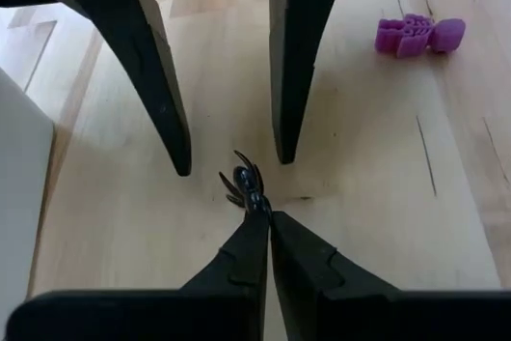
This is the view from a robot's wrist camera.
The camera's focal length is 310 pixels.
The TCP must translate sideways to align with the tiny black toy spider located at <245, 196>, by 0.8 cm left.
Along the gripper's pointing direction, the tiny black toy spider located at <245, 196> lies ahead of the fingertips by 1.4 cm.
To bring the jaws onto the tiny black toy spider located at <245, 196> vertically in the wrist view, the gripper should travel 0.4 cm up.
